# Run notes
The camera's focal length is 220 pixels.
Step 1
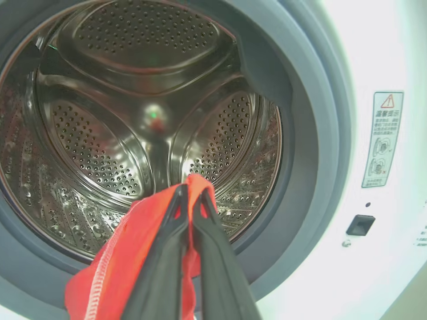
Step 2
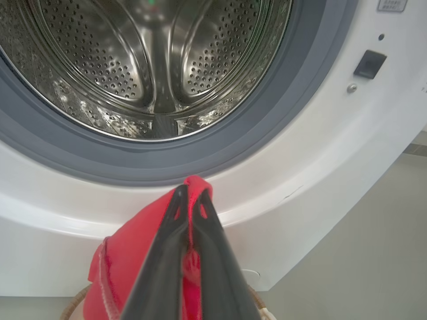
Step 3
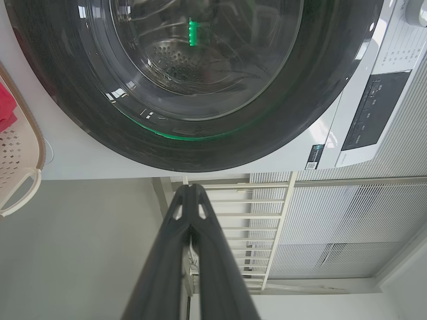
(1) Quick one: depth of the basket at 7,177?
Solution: 35.2 centimetres
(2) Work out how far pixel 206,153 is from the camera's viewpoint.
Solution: 39.9 centimetres
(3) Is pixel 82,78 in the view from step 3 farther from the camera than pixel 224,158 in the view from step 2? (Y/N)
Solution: Y
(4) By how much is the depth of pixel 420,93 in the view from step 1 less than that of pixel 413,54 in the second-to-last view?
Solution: 4.5 centimetres
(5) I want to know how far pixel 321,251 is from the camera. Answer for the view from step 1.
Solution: 20.8 centimetres
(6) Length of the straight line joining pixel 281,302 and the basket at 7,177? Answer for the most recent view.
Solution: 287.1 centimetres
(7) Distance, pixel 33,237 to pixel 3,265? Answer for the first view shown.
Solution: 4.6 centimetres
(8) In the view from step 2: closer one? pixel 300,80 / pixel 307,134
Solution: pixel 300,80
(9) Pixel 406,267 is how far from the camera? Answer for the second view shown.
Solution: 67.0 centimetres
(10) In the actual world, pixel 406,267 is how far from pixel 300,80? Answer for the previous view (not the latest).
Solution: 77.7 centimetres
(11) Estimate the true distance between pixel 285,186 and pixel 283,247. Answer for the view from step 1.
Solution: 5.7 centimetres
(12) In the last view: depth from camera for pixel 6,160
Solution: 37.1 centimetres
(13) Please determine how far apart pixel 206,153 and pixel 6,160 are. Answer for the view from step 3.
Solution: 39.0 centimetres
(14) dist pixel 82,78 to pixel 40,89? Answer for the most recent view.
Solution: 12.2 centimetres
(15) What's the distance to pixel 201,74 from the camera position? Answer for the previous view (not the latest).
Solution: 47.0 centimetres
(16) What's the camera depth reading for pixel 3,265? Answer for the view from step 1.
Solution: 16.9 centimetres
